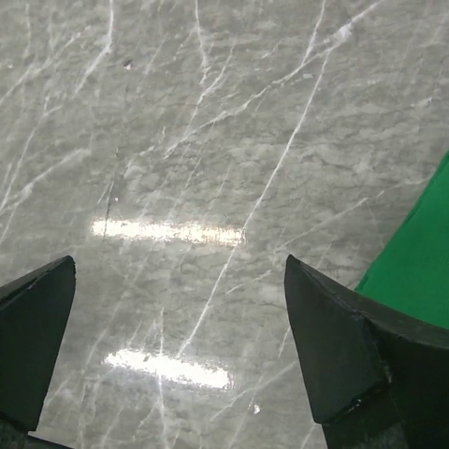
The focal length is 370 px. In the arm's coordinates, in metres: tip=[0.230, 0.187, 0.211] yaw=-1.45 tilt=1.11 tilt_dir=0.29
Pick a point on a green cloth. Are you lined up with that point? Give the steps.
Green cloth: at (425, 275)
Going straight down, the gripper lands at: (257, 286)
Gap right in the image: about 0.127 m
Gap up in the image: about 0.006 m
Image right, in the arm's axes = (cos(yaw), sin(yaw)) = (cos(-1.45), sin(-1.45)) = (0.121, -0.993)
Image up, in the arm's axes = (-sin(yaw), cos(yaw)) = (0.993, 0.121)
Move = gap right * image right + gap up * image up = 0.127 * (0.121, -0.993) + 0.006 * (0.993, 0.121) = (0.021, -0.125) m
Goal = tip + move = (0.230, 0.187) + (0.021, -0.125) = (0.251, 0.062) m
Distance to move = sqrt(0.021^2 + (-0.125)^2) = 0.127 m
Lined up (within 0.02 m)? 0.127 >= 0.02, so no
